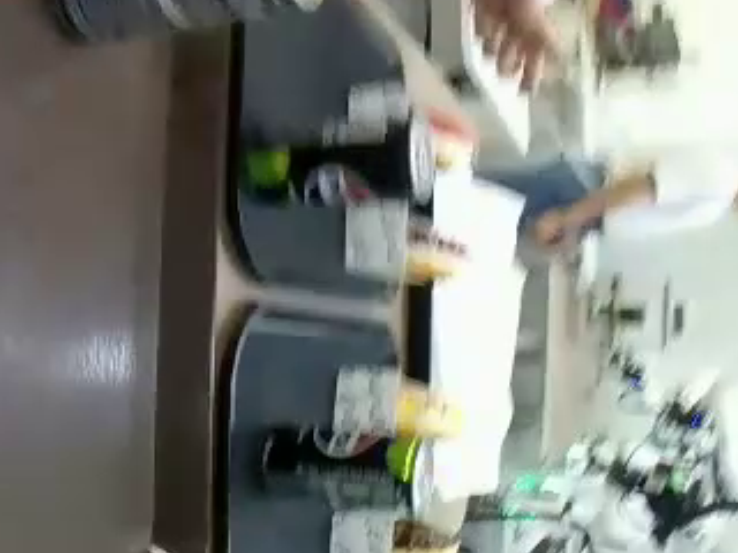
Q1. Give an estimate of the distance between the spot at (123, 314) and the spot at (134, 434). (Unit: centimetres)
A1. 6.4 centimetres

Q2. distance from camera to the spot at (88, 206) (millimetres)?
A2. 384 millimetres

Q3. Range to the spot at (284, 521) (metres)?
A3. 0.596 metres

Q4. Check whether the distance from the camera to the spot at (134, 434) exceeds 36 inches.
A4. nope

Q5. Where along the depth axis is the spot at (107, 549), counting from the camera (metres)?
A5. 0.391 metres

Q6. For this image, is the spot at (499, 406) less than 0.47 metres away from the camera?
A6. nope

